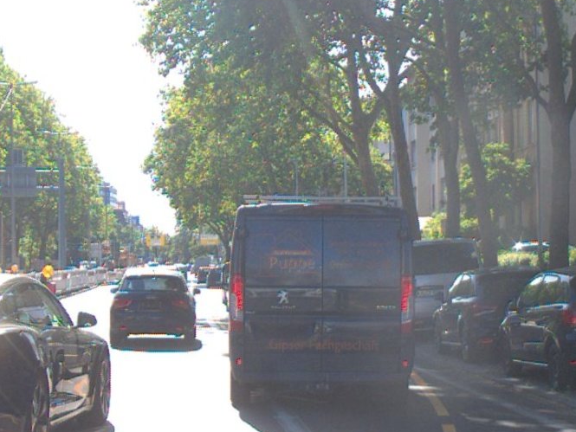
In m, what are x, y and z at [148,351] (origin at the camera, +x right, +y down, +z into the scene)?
(-2.53, 2.34, 25.21)

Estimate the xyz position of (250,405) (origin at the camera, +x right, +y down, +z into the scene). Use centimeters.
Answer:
(-41, 200, 1541)

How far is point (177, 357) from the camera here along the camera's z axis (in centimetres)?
2389

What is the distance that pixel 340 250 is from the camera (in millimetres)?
14690

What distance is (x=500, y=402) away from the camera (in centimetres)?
1607

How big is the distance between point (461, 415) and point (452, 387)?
3440 mm

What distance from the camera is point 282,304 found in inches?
576

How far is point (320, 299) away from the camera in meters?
14.7

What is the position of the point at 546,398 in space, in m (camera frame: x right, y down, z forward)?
(3.09, 2.08, 16.66)

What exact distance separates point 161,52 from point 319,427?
3916 centimetres

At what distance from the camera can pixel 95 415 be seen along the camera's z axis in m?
13.0

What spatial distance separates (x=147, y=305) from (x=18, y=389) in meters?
17.1

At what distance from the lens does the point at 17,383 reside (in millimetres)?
9754

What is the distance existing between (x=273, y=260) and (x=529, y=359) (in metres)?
5.53

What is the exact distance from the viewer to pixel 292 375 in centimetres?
1461

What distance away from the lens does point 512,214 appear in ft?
219
